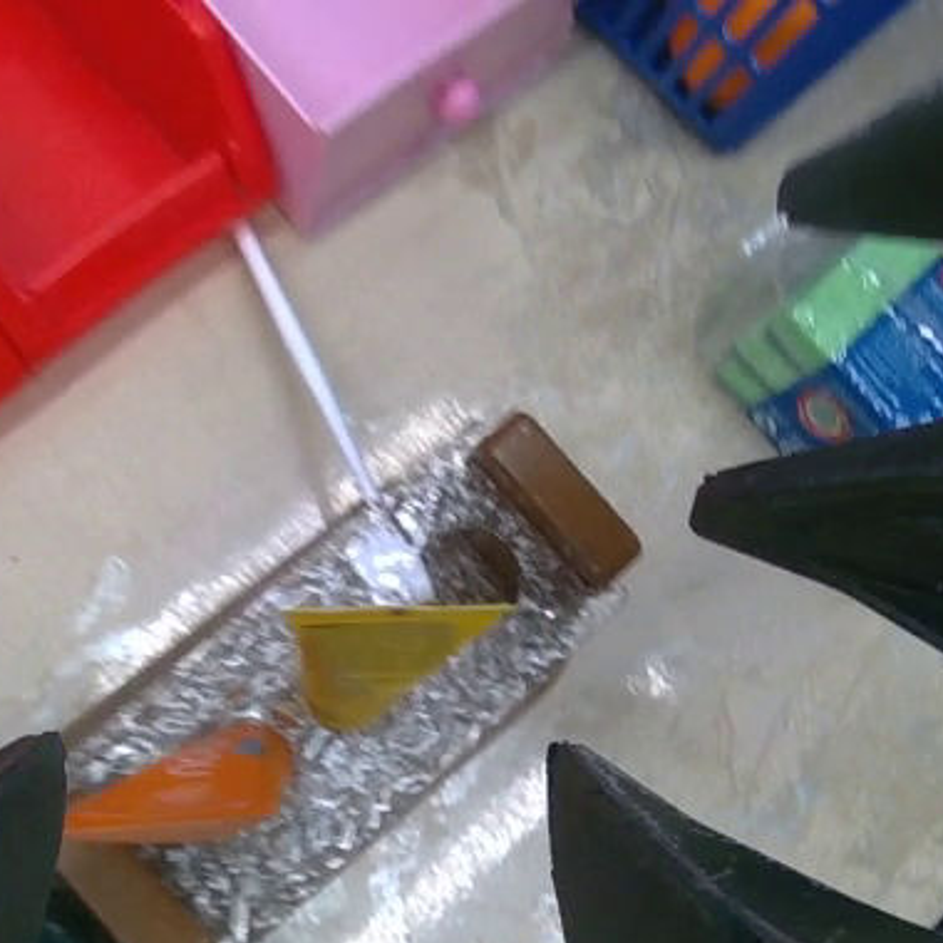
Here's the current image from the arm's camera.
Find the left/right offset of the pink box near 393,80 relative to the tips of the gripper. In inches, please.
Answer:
0.9 in to the right.
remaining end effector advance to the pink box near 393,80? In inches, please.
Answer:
11.2 in.
